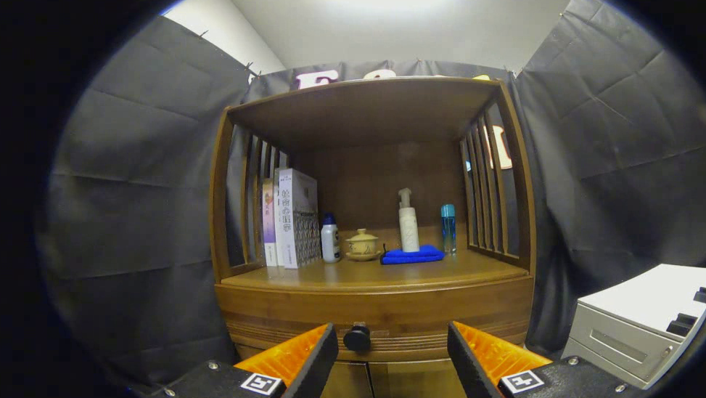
[INFO] the point at (x=235, y=272) depth: 41.2 cm
[INFO] the point at (x=564, y=192) depth beyond the point at (x=220, y=288): 43.7 cm
[INFO] depth at the drawer at (x=374, y=311): 30.4 cm
[INFO] the point at (x=408, y=202) depth from viewpoint: 61.1 cm
[INFO] lens-to-point at (x=525, y=84) distance: 106.8 cm
